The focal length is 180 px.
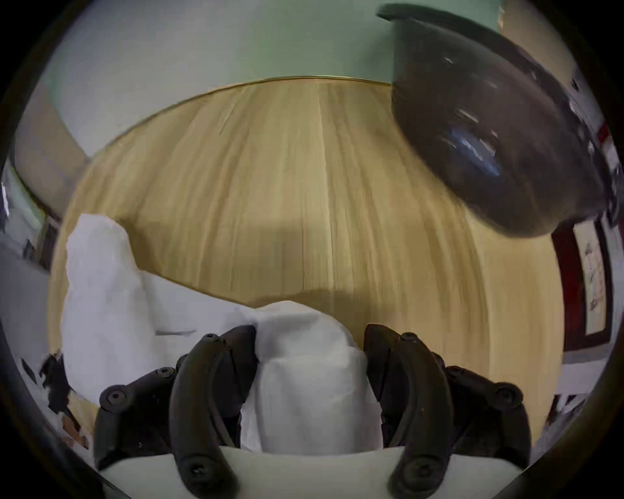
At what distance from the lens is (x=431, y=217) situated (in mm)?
148

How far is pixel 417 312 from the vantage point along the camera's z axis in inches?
4.73

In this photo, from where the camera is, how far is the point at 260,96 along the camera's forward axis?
0.834 ft

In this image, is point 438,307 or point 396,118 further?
point 396,118

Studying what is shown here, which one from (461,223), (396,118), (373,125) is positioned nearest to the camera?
(461,223)

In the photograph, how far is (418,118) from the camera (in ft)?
0.428

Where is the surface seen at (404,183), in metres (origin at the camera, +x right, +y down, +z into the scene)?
(0.092, -0.066, 0.163)

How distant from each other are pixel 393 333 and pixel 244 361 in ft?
0.288

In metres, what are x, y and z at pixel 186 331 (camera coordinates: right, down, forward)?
(-0.107, 0.070, 0.123)

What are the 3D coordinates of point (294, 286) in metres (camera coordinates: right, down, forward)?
(-0.013, 0.027, 0.133)

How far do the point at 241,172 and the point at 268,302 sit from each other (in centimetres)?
13.9

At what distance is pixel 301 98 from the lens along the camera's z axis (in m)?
0.239

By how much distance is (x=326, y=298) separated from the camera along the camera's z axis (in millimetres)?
128

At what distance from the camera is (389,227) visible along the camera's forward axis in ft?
0.480

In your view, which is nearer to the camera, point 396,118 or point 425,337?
point 425,337

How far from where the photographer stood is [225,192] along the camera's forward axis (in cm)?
17.1

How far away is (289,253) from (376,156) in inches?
5.62

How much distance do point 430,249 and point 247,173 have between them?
192 millimetres

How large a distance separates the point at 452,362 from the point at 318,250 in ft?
0.480

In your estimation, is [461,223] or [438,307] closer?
[438,307]

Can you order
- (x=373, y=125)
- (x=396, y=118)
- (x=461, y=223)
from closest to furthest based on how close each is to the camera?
1. (x=461, y=223)
2. (x=396, y=118)
3. (x=373, y=125)

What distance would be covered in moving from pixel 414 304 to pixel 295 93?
14.10 inches

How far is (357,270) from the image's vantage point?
0.135 meters
